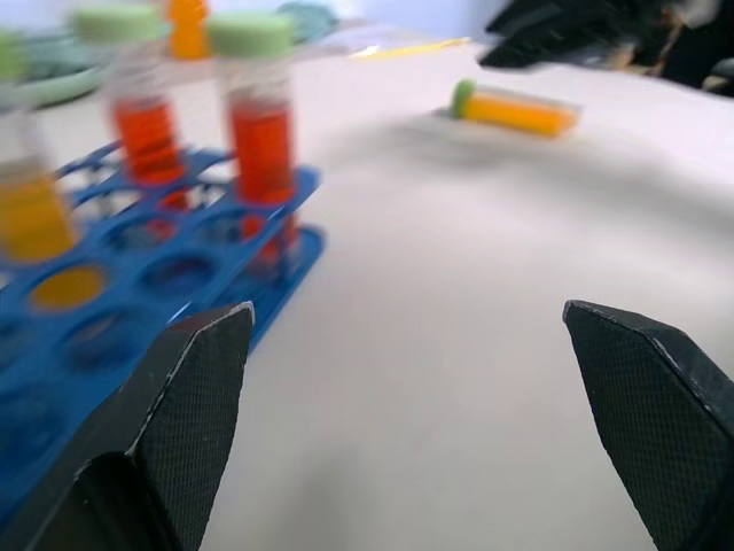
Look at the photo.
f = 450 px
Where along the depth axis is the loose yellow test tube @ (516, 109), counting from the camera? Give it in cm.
~41.9 centimeters

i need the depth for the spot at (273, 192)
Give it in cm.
~21.1 centimeters

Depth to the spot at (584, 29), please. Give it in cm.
~27.9 centimeters

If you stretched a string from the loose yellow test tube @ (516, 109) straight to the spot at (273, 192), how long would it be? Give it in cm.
~29.9 centimeters

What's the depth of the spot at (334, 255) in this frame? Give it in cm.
~25.2 centimeters

